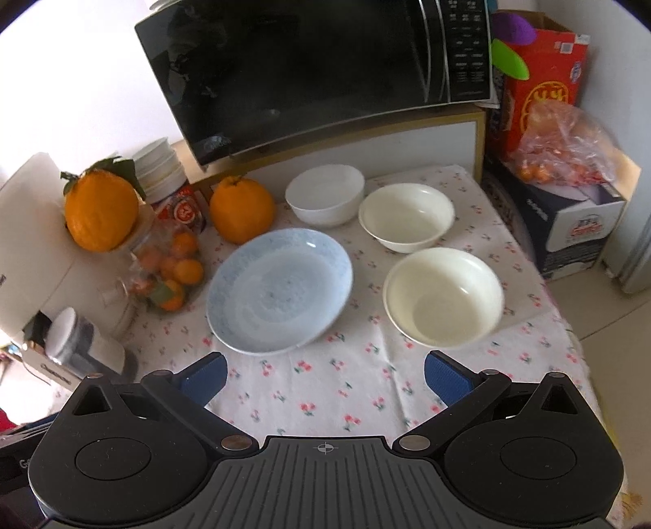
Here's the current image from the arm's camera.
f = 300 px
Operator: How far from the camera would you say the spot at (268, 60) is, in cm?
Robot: Somewhere near 29.4 cm.
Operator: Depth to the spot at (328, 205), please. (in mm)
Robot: 441 mm from the camera.
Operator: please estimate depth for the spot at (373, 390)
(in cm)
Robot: That's 26.8 cm.
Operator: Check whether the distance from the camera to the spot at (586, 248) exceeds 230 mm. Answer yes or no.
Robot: yes
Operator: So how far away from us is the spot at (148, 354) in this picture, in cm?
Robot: Maybe 35.2 cm.
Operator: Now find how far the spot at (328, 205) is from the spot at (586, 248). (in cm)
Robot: approx 61.6 cm
